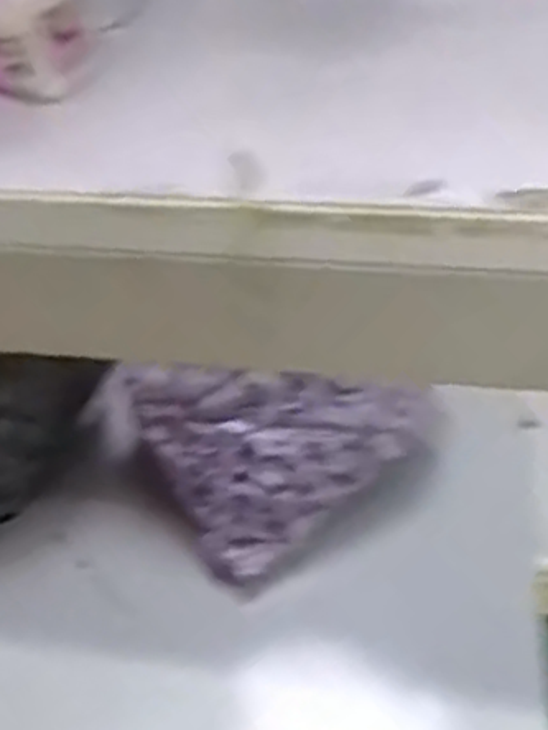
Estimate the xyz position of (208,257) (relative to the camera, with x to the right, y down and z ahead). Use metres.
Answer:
(-0.019, -0.031, 0.308)

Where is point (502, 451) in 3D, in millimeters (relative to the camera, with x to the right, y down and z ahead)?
(194, 74, 927)

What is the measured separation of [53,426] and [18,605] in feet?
0.454

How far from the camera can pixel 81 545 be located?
836 mm

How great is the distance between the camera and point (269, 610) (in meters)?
0.786

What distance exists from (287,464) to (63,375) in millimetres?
181

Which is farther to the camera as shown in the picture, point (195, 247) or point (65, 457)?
point (65, 457)

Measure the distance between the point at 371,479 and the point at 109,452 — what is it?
22.5cm

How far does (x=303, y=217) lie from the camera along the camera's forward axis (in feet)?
0.972

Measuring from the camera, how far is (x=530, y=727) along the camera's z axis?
0.726m

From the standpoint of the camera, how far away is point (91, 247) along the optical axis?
31.1cm

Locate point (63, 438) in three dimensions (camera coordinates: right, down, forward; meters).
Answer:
(-0.166, 0.058, 0.829)

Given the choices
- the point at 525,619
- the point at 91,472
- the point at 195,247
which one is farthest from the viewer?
the point at 91,472

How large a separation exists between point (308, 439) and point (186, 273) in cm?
51.6

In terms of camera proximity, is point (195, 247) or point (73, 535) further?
point (73, 535)

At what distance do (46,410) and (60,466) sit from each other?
2.72 inches

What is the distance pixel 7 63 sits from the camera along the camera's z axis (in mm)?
338

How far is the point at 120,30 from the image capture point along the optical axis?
37.7cm

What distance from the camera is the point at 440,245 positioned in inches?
11.57

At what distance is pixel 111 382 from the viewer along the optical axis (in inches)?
34.04

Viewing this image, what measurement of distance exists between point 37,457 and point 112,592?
0.122 m

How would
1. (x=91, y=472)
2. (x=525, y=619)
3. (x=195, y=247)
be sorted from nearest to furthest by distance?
(x=195, y=247)
(x=525, y=619)
(x=91, y=472)
